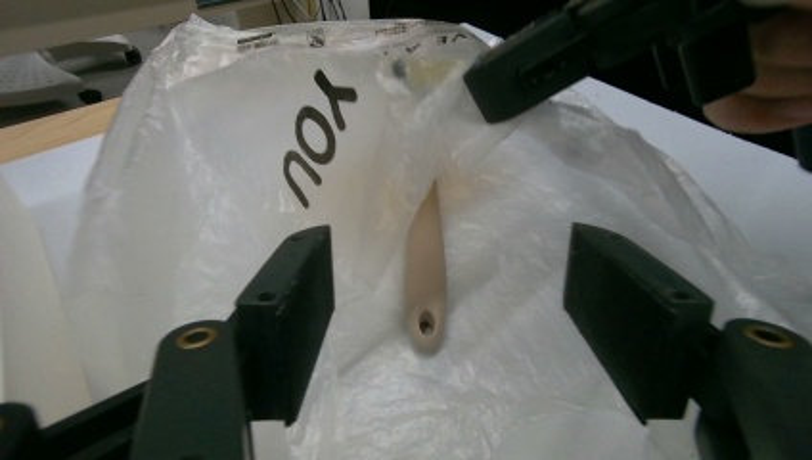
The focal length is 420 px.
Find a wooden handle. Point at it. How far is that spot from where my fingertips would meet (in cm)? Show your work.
Where the fingertips would meet: at (441, 257), depth: about 11.4 cm
Wooden handle: at (426, 278), depth: about 22.5 cm
Ahead = object depth - fingertip depth = 22.5 - 11.4 = 11.1 cm
Right of the fingertips: about 0.1 cm
Down from the fingertips: about 1.9 cm
Distance = sqrt(ahead^2 + right^2 + down^2) = sqrt(11.1^2 + 0.1^2 + 1.9^2) = 11.3 cm
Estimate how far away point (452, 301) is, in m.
0.226
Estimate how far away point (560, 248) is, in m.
0.256
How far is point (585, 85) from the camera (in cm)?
42.9
